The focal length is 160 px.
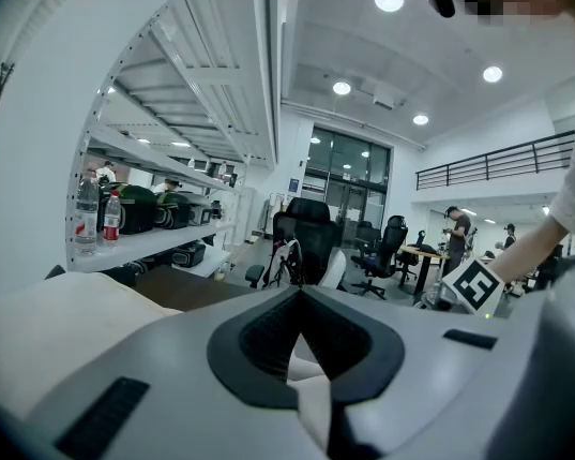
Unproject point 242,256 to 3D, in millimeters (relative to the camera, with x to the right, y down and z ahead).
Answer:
(-931, 564, 3324)

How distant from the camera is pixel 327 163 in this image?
5.642m

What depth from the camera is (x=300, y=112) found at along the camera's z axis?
484.4 cm

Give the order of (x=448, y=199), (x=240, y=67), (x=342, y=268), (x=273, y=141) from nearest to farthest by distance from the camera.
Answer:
(x=342, y=268), (x=240, y=67), (x=273, y=141), (x=448, y=199)

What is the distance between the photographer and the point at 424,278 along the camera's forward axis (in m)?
2.348

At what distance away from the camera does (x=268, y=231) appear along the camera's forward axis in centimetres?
543.8

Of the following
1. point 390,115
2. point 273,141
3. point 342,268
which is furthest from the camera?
point 390,115

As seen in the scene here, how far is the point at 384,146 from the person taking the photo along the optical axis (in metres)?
5.453

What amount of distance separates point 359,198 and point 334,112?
3.503m

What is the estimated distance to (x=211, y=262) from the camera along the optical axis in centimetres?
175.2

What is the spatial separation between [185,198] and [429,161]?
7748mm

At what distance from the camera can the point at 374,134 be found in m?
5.158

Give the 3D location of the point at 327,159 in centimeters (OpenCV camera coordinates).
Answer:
(150.2, -267.9, 562.4)

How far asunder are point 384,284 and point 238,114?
4.257m

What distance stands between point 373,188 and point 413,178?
6.383 feet

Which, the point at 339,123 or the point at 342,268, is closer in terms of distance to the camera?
the point at 342,268

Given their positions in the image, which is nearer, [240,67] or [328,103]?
[240,67]

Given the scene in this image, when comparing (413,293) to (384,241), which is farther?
(413,293)

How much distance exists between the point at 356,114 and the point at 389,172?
271.5cm

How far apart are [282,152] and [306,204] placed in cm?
470.2

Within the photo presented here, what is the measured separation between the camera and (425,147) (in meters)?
4.862

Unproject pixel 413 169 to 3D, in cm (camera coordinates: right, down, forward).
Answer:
(531.6, -239.1, 533.3)

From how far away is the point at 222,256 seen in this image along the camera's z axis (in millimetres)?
1986
